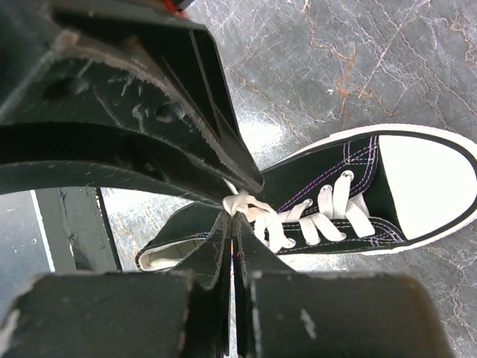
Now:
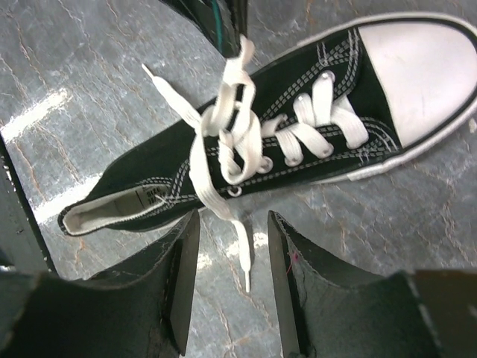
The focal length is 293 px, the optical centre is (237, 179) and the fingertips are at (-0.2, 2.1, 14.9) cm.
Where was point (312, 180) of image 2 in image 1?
[332, 252]
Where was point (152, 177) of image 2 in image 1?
[204, 232]
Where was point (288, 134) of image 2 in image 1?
[309, 222]
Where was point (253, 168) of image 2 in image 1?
[279, 247]
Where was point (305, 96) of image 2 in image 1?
[328, 188]
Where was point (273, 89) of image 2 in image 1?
[304, 176]
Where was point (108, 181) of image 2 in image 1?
[171, 228]
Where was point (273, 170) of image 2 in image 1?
[297, 246]
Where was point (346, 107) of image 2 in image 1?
[360, 204]
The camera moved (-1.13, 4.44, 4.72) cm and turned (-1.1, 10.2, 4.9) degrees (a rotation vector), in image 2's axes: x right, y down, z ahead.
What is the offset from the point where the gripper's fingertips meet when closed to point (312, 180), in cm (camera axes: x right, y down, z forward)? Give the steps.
Same point in image 1: (332, 252)
Lens distortion: small
Corrected for the turn = (332, 252) rotated by (1.1, -10.2, -4.9) degrees = (282, 237)
Shift in y = 237 - 180 = 57 px
Pixels from centre = 237 - 179 = 58 px
Depth = (focal length * move down - pixels from centre * move ahead) / shift = (293 * 4.44 - 58 * 4.72) / 57 = (1300.92 - 273.76) / 57 = 1027.16 / 57 = 18.0 cm
Right of the camera = (x - centre x) * depth / focal length = (312 - 237) * 18.0 / 293 = 4.6 cm
Down from the camera = (y - centre y) * depth / focal length = (180 - 179) * 18.0 / 293 = 0.1 cm
Offset = (right, down, depth) - fingertips = (4.6, 0.1, 18.0) - (-0.2, 2.1, 14.9) = (4.8, -2.0, 3.1) cm
Between the fingers? no
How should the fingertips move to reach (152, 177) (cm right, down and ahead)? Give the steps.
Same point in image 1: (204, 232)
Lens distortion: small
Corrected for the turn = (204, 232) rotated by (1.1, -10.2, -4.9) degrees = (154, 233)
Shift in y = 233 - 177 = 56 px
Pixels from centre = 233 - 179 = 54 px
Depth = (focal length * move down - pixels from centre * move ahead) / shift = (293 * 4.44 - 54 * 4.72) / 56 = (1300.92 - 254.88) / 56 = 1046.04 / 56 = 18.7 cm
Right of the camera = (x - centre x) * depth / focal length = (152 - 237) * 18.7 / 293 = -5.4 cm
Down from the camera = (y - centre y) * depth / focal length = (177 - 179) * 18.7 / 293 = -0.1 cm
Offset = (right, down, depth) - fingertips = (-5.4, -0.1, 18.7) - (-0.2, 2.1, 14.9) = (-5.2, -2.2, 3.8) cm
Between the fingers? no
